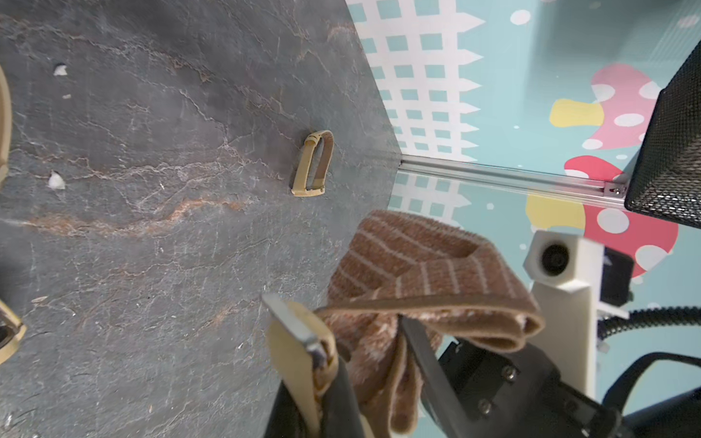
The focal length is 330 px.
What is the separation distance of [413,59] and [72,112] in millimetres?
473

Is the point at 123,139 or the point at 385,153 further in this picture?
the point at 385,153

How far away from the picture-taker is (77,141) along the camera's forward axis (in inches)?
6.40

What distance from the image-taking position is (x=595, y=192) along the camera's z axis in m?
0.69

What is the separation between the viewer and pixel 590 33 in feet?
1.33

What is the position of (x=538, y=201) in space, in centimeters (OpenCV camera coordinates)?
(39.0, -3.8, 73.2)

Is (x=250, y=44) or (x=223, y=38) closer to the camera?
(x=223, y=38)

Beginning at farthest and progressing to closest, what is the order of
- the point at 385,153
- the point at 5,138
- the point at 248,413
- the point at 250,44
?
the point at 385,153, the point at 248,413, the point at 250,44, the point at 5,138

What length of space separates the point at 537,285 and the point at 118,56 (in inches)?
11.62

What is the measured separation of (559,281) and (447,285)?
9.4 cm

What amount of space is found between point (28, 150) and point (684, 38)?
1.960 ft

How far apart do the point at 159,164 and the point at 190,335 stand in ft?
0.47

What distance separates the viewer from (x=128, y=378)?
0.23 meters

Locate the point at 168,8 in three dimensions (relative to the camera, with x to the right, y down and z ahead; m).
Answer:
(-0.119, -0.129, 0.192)

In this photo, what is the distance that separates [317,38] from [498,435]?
0.36 meters

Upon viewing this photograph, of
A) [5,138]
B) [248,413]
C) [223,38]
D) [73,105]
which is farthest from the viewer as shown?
[248,413]

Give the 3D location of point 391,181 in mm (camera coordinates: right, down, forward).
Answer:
(86, -80, 727)

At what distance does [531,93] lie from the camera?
0.52m

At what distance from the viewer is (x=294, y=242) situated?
0.40m

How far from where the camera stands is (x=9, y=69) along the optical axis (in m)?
0.13

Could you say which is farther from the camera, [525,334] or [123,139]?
[123,139]

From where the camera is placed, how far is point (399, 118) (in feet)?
2.24

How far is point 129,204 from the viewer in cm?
19.8
